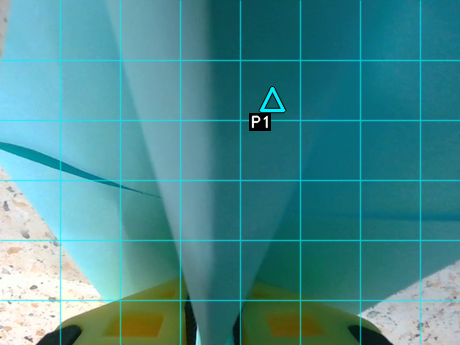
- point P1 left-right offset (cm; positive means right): 1.2
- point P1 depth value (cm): 6.7
